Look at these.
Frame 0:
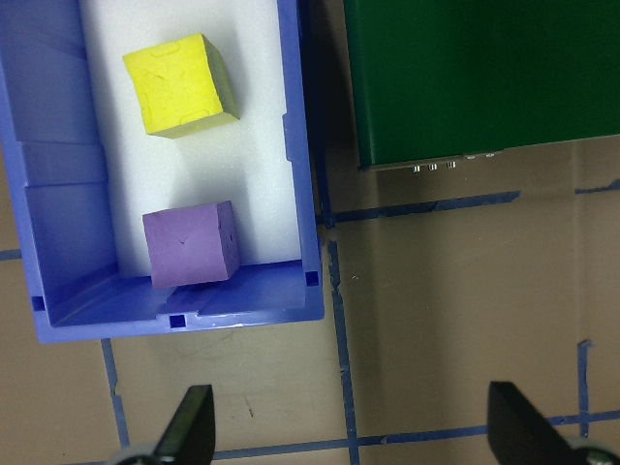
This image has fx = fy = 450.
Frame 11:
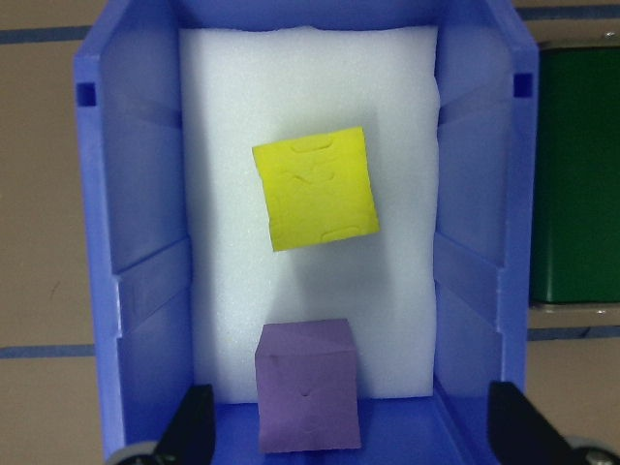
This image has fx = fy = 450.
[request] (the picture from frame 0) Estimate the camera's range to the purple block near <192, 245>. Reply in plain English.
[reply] Along the camera's viewing axis, the purple block near <192, 245> is 13.6 inches out.
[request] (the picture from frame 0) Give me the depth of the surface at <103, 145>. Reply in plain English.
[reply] The image puts the surface at <103, 145> at a depth of 15.6 inches.
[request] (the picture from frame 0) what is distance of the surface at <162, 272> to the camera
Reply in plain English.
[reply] The depth of the surface at <162, 272> is 13.8 inches.
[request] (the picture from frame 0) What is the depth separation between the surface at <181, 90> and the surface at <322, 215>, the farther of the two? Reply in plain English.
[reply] The distance from the camera to the surface at <322, 215> exceeds that to the surface at <181, 90> by 4.1 inches.
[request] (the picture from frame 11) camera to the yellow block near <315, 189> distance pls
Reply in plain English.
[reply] The yellow block near <315, 189> appears at a camera distance of 9.6 inches.
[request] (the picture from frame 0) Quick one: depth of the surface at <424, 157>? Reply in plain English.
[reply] The surface at <424, 157> appears at a camera distance of 13.9 inches.
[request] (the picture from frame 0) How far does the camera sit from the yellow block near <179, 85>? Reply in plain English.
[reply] Measured from the camera, the yellow block near <179, 85> is 12.9 inches away.
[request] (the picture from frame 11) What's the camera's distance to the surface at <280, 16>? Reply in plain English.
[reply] Seen from the camera, the surface at <280, 16> lies at a depth of 11.3 inches.
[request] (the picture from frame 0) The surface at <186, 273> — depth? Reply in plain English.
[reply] The camera depth at the surface at <186, 273> is 13.8 inches.
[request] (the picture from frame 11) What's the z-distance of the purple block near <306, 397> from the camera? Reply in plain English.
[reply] From where the picture was taken, the purple block near <306, 397> is about 10.2 inches away.
